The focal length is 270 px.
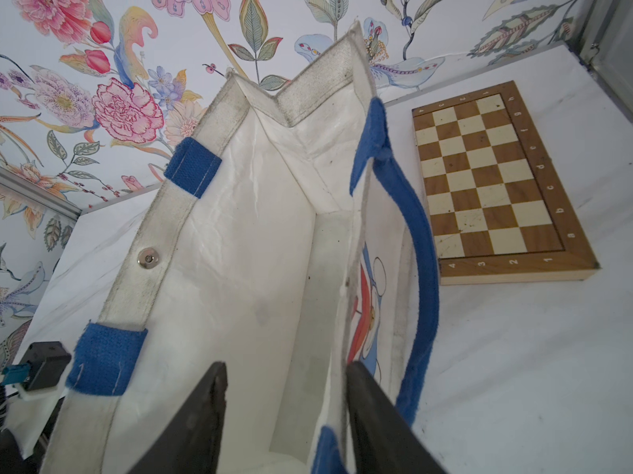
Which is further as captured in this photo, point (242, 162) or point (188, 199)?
point (242, 162)

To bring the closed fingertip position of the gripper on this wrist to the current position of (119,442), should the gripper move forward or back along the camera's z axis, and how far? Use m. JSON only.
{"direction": "forward", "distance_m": 0.061}

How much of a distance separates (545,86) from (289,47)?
36.2 centimetres

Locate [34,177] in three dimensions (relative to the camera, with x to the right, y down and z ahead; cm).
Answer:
(-75.8, -14.8, 61.8)

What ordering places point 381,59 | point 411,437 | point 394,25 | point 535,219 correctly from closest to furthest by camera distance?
point 411,437, point 535,219, point 394,25, point 381,59

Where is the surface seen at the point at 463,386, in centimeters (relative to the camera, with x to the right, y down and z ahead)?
(14.0, 13.4, 28.1)

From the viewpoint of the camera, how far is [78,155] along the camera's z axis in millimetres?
569

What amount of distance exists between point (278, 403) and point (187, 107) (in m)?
0.502

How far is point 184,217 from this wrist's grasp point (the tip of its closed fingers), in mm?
150

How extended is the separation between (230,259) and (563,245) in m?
0.309

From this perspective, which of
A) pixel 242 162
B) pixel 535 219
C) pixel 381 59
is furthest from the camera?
pixel 381 59

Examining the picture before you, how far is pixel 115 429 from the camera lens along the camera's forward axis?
157 mm

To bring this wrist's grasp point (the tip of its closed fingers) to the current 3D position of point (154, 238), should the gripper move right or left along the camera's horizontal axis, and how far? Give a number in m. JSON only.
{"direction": "left", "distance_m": 0.107}

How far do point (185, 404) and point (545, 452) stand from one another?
308mm

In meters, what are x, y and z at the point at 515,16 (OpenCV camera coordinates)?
(0.283, -0.297, 0.410)

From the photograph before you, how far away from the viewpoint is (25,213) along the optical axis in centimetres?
62.7

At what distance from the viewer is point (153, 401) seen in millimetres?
175

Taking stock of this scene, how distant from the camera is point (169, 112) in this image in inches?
19.51

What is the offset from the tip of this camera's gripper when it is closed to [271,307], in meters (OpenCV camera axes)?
(-0.040, 0.024, 0.192)

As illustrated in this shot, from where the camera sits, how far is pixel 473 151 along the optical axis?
0.343 m

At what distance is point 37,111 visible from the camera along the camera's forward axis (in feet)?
1.552

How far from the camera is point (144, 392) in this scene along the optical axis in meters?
0.172

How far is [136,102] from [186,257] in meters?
0.456

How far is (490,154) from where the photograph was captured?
0.335m

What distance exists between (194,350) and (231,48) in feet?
1.414

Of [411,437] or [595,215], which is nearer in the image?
[411,437]
